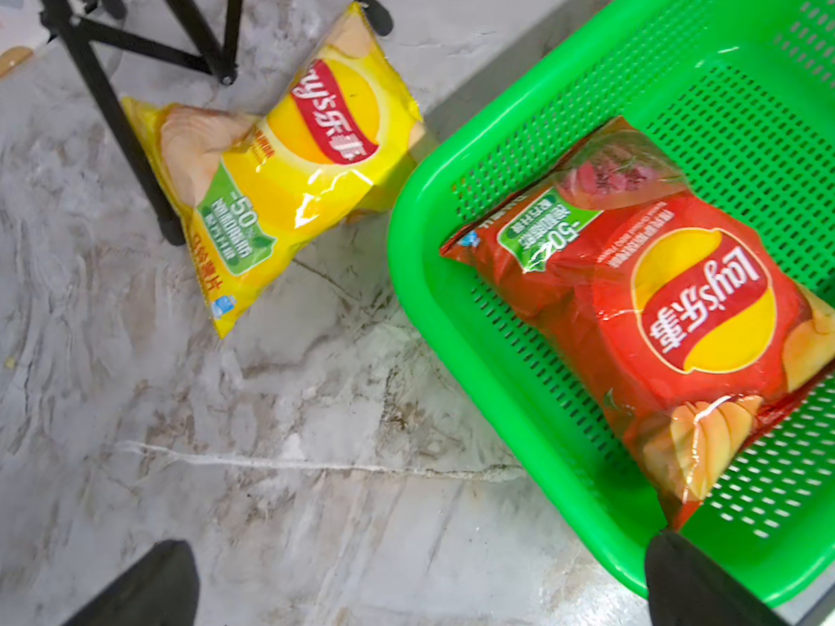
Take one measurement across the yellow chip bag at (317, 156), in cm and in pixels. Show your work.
Actual span ≈ 17.0 cm
Edge pixels: (179, 215), (419, 114)
Span in the image = √((419 − 179)² + (215 − 114)²) = 260 px
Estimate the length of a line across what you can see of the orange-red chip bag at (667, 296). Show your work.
Actual span ≈ 12.5 cm
Edge pixels: (577, 373), (749, 227)
Span in the image = √((749 − 577)² + (373 − 227)²) = 226 px
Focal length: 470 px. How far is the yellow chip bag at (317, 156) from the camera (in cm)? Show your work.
Distance from the camera = focal length × actual span ÷ span in the image = 470 × 17.0 ÷ 260 = 30.7 cm
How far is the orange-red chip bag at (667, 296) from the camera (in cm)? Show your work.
Distance from the camera = focal length × actual span ÷ span in the image = 470 × 12.5 ÷ 226 = 26.0 cm
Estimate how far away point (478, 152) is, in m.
0.27
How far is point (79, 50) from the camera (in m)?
0.25
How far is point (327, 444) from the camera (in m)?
0.33
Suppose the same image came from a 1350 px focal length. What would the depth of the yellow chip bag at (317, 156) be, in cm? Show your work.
Distance from the camera = focal length × actual span ÷ span in the image = 1350 × 17.0 ÷ 260 = 88.3 cm
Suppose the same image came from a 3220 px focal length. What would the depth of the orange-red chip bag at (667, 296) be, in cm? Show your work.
Distance from the camera = focal length × actual span ÷ span in the image = 3220 × 12.5 ÷ 226 = 178.1 cm
